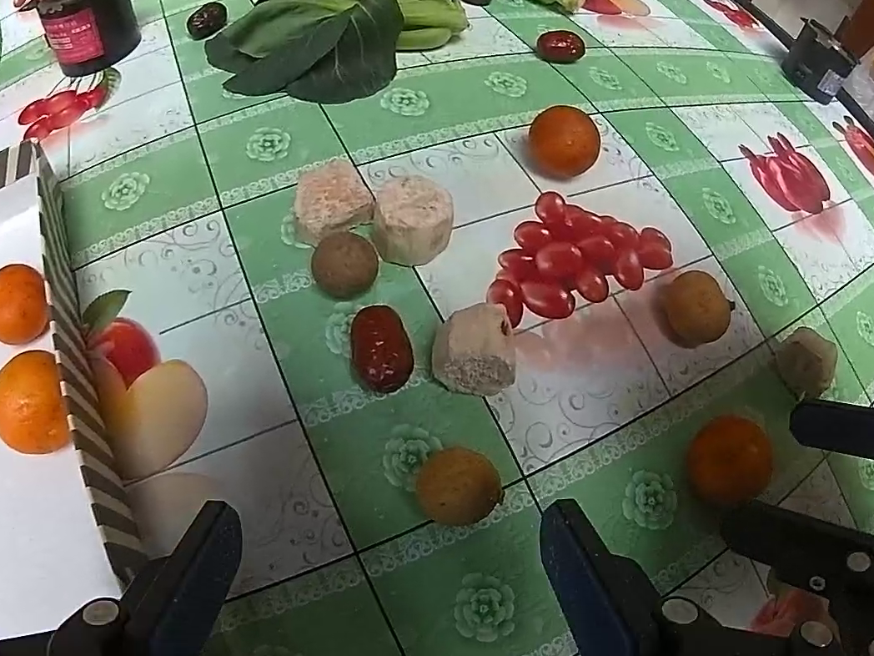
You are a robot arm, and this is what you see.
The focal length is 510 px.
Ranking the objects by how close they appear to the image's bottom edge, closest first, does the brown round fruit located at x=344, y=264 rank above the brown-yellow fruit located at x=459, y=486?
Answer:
no
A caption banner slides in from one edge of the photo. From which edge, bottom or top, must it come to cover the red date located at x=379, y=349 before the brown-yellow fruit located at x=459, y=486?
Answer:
top
